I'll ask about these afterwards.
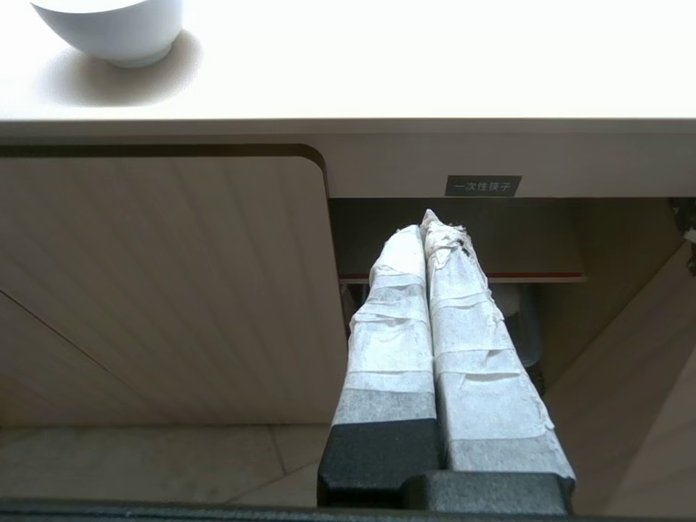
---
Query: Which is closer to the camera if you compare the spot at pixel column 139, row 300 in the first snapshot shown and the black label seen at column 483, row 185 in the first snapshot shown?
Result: the black label seen at column 483, row 185 in the first snapshot shown
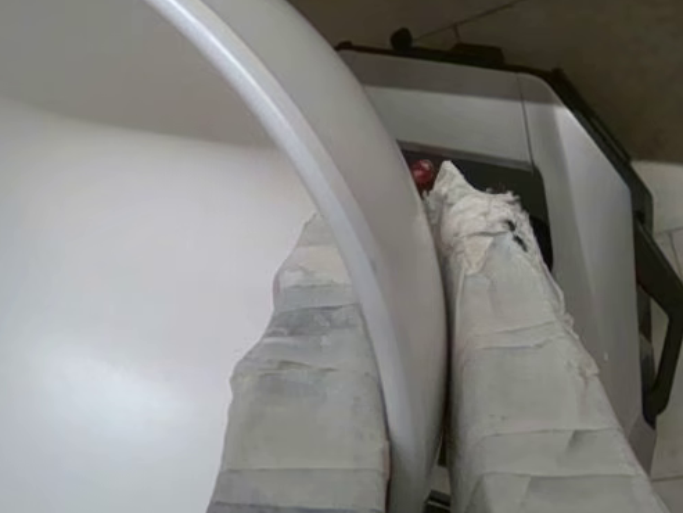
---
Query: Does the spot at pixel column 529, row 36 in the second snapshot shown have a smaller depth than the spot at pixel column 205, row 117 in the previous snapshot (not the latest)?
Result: nope
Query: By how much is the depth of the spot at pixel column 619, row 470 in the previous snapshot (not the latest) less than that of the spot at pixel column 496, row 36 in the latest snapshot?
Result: 19.1 inches
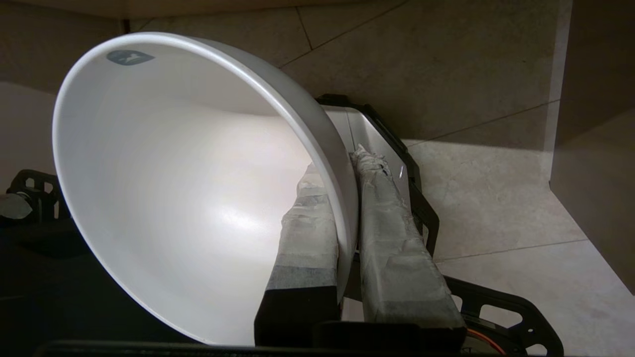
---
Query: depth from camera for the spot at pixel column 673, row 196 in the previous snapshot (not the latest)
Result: 44.7 inches
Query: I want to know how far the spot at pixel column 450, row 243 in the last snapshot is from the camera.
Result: 35.0 inches
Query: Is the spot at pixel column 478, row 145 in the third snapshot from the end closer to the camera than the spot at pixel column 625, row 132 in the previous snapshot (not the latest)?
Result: yep
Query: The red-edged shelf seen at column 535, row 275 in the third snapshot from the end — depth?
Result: 30.2 inches
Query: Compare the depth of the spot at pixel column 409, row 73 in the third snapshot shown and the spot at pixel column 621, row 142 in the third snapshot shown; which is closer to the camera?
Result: the spot at pixel column 621, row 142 in the third snapshot shown
